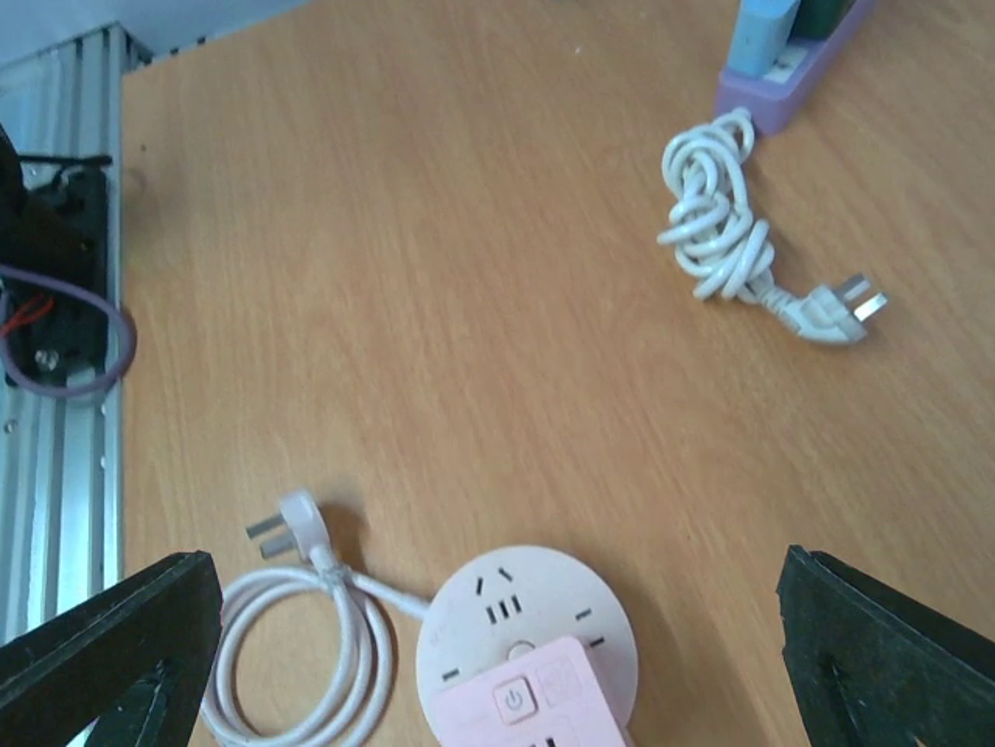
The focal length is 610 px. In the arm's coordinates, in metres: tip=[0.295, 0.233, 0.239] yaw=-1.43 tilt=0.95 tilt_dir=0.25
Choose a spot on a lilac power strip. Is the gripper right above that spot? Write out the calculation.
Lilac power strip: pixel (771, 97)
Where the gripper would land: (555, 646)
Error right in the picture ~ 0.148 m
Error up in the picture ~ 0.318 m
Picture right, in the arm's axes = (cos(yaw), sin(yaw)) = (cos(-1.43), sin(-1.43)) = (0.140, -0.990)
Picture up, in the arm's axes = (-sin(yaw), cos(yaw)) = (0.990, 0.140)
Move = error right * picture right + error up * picture up = 0.148 * (0.140, -0.990) + 0.318 * (0.990, 0.140) = (0.336, -0.102) m
Goal = tip + move = (0.295, 0.233) + (0.336, -0.102) = (0.631, 0.131) m
Distance to move = sqrt(0.336**2 + (-0.102)**2) = 0.351 m
Lined up (within 0.02 m)? 0.351 >= 0.02, so no
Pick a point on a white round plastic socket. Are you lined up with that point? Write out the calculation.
White round plastic socket: pixel (513, 599)
Where the gripper would land: (555, 646)
Error right in the picture ~ -0.022 m
Error up in the picture ~ 0.024 m
Picture right, in the arm's axes = (cos(yaw), sin(yaw)) = (cos(-1.43), sin(-1.43)) = (0.140, -0.990)
Picture up, in the arm's axes = (-sin(yaw), cos(yaw)) = (0.990, 0.140)
Move = error right * picture right + error up * picture up = -0.022 * (0.140, -0.990) + 0.024 * (0.990, 0.140) = (0.021, 0.025) m
Goal = tip + move = (0.295, 0.233) + (0.021, 0.025) = (0.316, 0.258) m
Distance to move = sqrt(0.021**2 + 0.025**2) = 0.033 m
Lined up (within 0.02 m)? 0.033 >= 0.02, so no
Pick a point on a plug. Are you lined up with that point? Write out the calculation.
Plug: pixel (305, 533)
Where the gripper would land: (555, 646)
Error right in the picture ~ -0.131 m
Error up in the picture ~ 0.059 m
Picture right, in the arm's axes = (cos(yaw), sin(yaw)) = (cos(-1.43), sin(-1.43)) = (0.140, -0.990)
Picture up, in the arm's axes = (-sin(yaw), cos(yaw)) = (0.990, 0.140)
Move = error right * picture right + error up * picture up = -0.131 * (0.140, -0.990) + 0.059 * (0.990, 0.140) = (0.040, 0.138) m
Goal = tip + move = (0.295, 0.233) + (0.040, 0.138) = (0.335, 0.371) m
Distance to move = sqrt(0.040**2 + 0.138**2) = 0.144 m
Lined up (within 0.02 m)? 0.144 >= 0.02, so no
